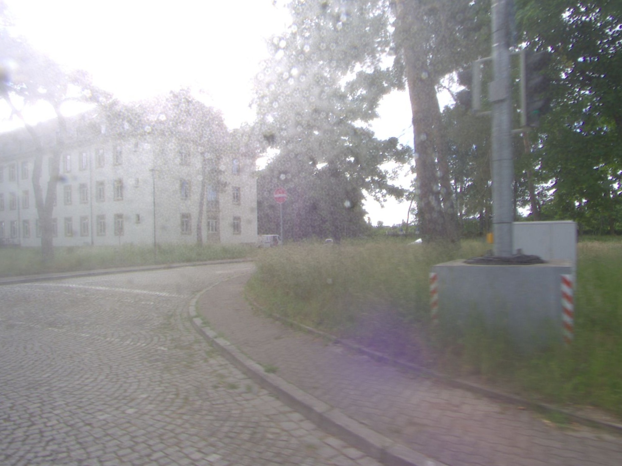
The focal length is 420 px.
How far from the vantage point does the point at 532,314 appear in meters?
4.06

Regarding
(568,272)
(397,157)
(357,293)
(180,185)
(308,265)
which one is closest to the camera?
(568,272)

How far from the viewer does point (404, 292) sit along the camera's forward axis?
5.66 metres

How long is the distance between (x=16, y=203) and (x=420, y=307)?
63.5 metres

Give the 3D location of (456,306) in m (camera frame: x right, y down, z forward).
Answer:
(1.59, 0.78, 4.53)

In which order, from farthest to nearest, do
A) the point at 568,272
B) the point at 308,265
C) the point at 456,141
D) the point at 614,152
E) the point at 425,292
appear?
the point at 614,152, the point at 456,141, the point at 308,265, the point at 425,292, the point at 568,272

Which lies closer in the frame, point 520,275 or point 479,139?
point 520,275

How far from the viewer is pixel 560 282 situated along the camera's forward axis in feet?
13.5

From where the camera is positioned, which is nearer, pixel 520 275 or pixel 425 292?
pixel 520 275

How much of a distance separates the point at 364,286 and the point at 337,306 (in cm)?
58

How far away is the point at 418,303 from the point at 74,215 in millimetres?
51121

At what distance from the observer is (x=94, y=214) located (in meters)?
45.7

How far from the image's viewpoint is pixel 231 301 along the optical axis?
1009 cm

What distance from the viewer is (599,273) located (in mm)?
7230

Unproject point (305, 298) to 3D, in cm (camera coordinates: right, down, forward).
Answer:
(-10, 118, 776)

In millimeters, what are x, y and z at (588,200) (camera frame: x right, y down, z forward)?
(10190, -1155, 15139)

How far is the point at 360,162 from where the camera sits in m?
18.2

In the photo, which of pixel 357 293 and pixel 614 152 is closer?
pixel 357 293

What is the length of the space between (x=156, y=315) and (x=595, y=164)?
47.2 ft

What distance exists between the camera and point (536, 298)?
4202mm

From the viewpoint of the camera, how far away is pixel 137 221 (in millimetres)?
42321

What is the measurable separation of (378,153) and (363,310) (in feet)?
42.4

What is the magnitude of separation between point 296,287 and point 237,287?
5.26 m
